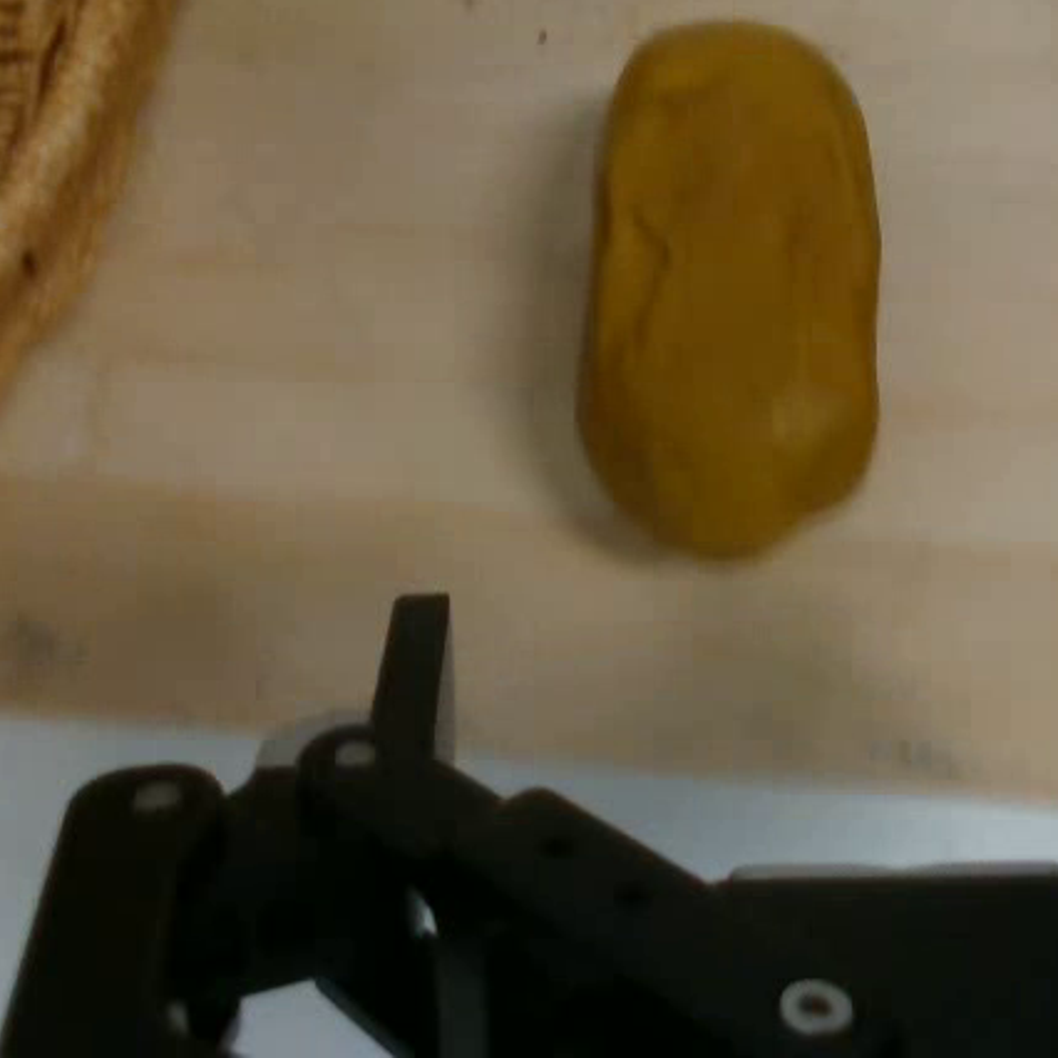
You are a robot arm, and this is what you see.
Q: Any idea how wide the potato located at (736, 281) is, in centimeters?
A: It's about 4.6 centimeters across.
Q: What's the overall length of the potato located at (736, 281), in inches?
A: Around 3.5 inches, longest side.
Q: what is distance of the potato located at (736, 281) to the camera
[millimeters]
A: The camera is 236 millimeters from the potato located at (736, 281).
